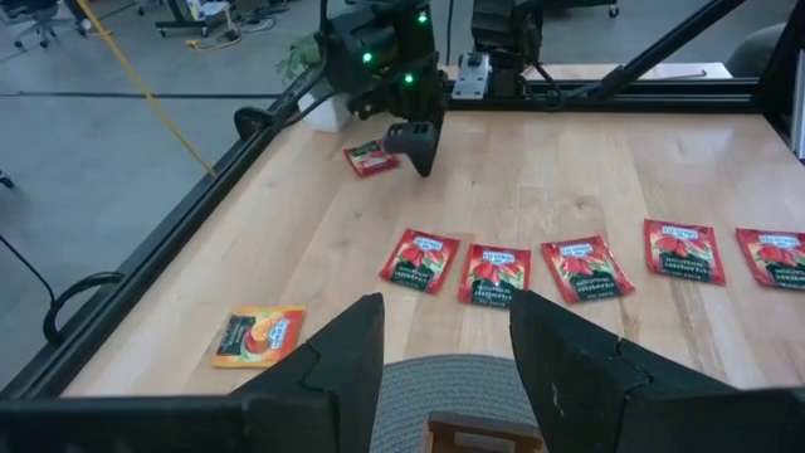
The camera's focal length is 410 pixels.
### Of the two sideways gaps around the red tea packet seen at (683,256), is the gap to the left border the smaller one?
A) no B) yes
A

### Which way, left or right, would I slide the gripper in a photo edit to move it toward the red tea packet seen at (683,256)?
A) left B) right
B

